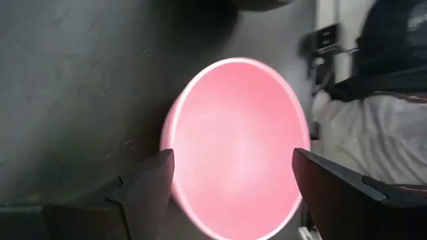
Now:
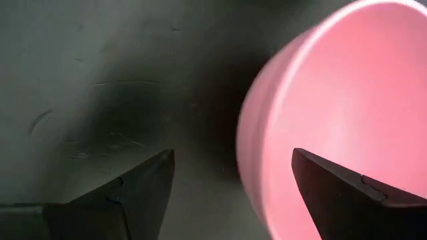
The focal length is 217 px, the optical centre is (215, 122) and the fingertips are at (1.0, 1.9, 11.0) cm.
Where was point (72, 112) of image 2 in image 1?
[25, 159]
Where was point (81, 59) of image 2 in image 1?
[30, 119]
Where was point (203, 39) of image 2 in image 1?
[128, 94]
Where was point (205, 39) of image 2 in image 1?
[130, 93]
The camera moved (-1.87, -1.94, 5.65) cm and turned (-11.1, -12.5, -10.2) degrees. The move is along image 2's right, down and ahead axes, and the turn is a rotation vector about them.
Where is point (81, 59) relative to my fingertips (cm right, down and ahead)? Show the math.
Match in image 1: (30, 119)
Lens distortion: small
Corrected for the turn = (30, 119) rotated by (11.1, 12.5, 10.2) degrees = (102, 54)
Parallax in x = 102 - 81 = 21 px
Pixels from centre = 102 - 215 = -113 px
Depth = (focal length * move right - pixels from centre * move ahead) / parallax = (217 * (-1.87) - (-113) * 5.65) / 21 = (-405.79 - (-638.45)) / 21 = 232.66 / 21 = 11.1 cm
Right of the camera ~ -7.0 cm
Down from the camera ~ -3.3 cm
Offset = (right, down, depth) - fingertips = (-7.0, -3.3, 11.1) - (1.0, 1.9, 11.0) = (-8.0, -5.2, 0.1) cm
Between the fingers? no
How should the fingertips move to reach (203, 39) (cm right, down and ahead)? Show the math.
Match in image 1: (128, 94)
Lens distortion: small
Corrected for the turn = (128, 94) rotated by (11.1, 12.5, 10.2) degrees = (186, 42)
Parallax in x = 186 - 203 = -17 px
Pixels from centre = 186 - 215 = -29 px
Depth = (focal length * move right - pixels from centre * move ahead) / parallax = (217 * (-1.87) - (-29) * 5.65) / (-17) = (-405.79 - (-163.85)) / (-17) = -241.94 / (-17) = 14.2 cm
Right of the camera = (x - centre x) * depth / focal length = (203 - 215) * 14.2 / 217 = -0.8 cm
Down from the camera = (y - centre y) * depth / focal length = (39 - 122) * 14.2 / 217 = -5.4 cm
Offset = (right, down, depth) - fingertips = (-0.8, -5.4, 14.2) - (1.0, 1.9, 11.0) = (-1.8, -7.3, 3.2) cm
Between the fingers? no
